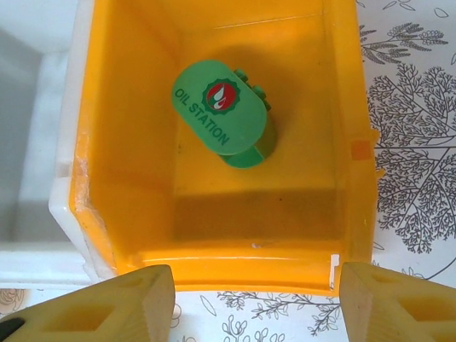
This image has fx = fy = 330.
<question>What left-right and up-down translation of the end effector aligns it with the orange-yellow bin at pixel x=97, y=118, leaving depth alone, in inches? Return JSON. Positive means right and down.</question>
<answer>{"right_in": -2.8, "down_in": -0.9}</answer>
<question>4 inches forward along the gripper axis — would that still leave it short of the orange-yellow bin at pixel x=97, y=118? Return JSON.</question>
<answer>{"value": false}</answer>
